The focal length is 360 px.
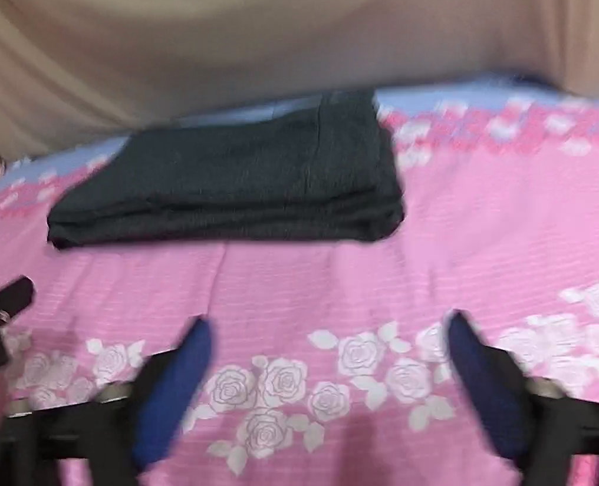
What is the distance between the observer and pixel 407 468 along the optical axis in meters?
0.132

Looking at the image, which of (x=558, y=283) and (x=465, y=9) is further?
(x=465, y=9)

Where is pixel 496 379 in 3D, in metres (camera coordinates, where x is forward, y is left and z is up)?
(0.077, -0.049, -0.035)

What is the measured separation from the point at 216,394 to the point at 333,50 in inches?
13.77

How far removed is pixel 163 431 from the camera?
80mm

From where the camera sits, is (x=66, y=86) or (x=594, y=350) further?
(x=66, y=86)

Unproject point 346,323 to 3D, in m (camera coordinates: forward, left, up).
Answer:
(0.201, -0.026, -0.046)

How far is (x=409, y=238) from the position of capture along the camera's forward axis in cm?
24.2

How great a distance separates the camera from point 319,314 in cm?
20.9

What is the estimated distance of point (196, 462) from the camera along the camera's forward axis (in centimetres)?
14.9

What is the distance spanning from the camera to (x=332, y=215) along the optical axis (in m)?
0.241

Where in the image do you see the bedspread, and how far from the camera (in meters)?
(537, 248), 0.208 meters

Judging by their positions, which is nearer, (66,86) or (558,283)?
(558,283)

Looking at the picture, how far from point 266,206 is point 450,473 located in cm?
19.6

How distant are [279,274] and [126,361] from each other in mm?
118

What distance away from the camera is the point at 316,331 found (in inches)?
7.87

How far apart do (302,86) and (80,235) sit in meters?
0.297

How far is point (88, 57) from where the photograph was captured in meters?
0.367
